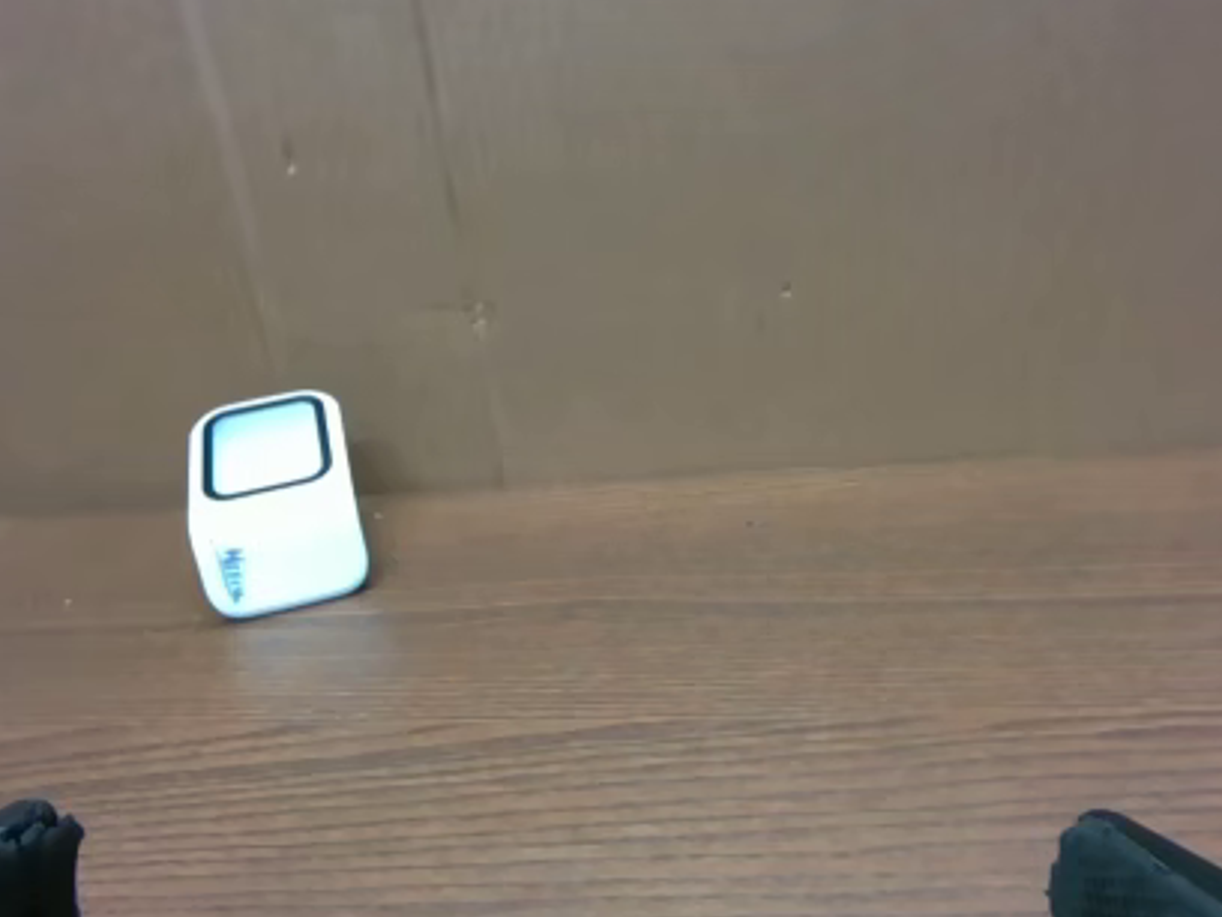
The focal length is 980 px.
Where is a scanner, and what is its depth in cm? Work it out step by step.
Pixel: (277, 504)
Opposite edges: (185, 523), (355, 486)
Apparent size = sqrt((355 - 185)^2 + (523 - 486)^2) = 174 px
True size: about 9.2 cm
Distance = focal length * true size / apparent size = 980 * 9.2 / 174 = 51.8 cm
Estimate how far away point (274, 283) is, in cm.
63.0
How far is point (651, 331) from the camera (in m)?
0.602
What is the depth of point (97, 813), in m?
0.403
